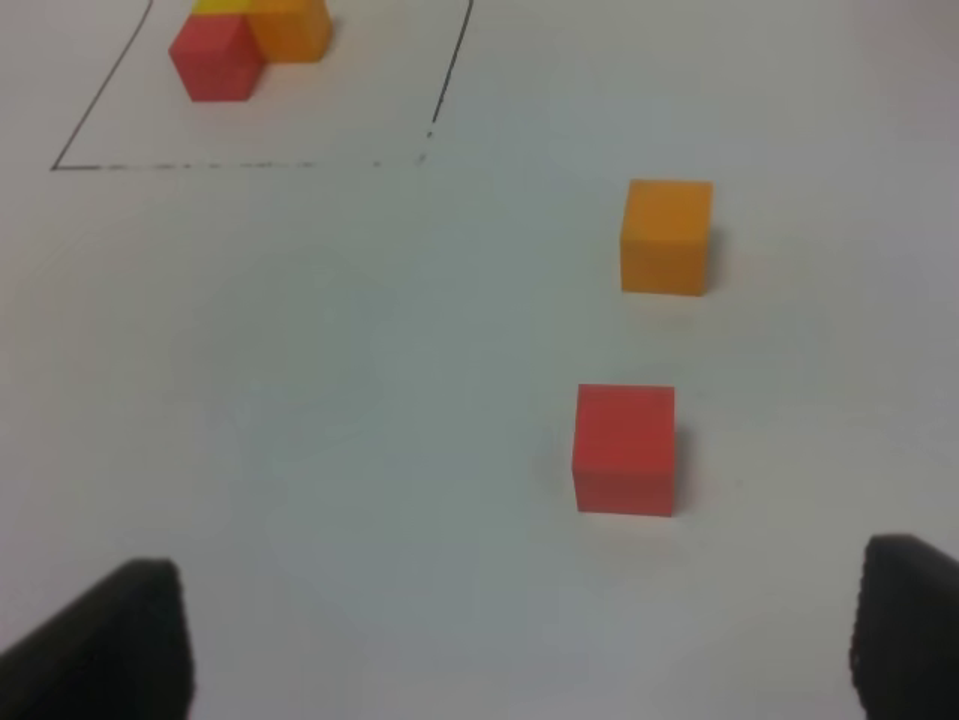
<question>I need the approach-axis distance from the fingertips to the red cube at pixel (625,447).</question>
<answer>222 mm</answer>
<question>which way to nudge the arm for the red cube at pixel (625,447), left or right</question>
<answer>Right</answer>
